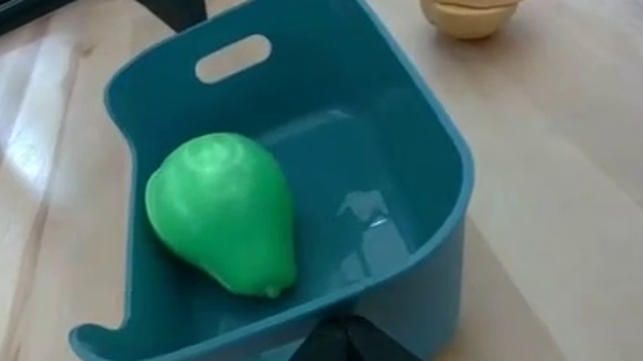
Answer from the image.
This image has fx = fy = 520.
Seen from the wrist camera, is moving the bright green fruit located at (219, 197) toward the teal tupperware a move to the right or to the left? Right.
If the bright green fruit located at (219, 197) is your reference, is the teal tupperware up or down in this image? Up.
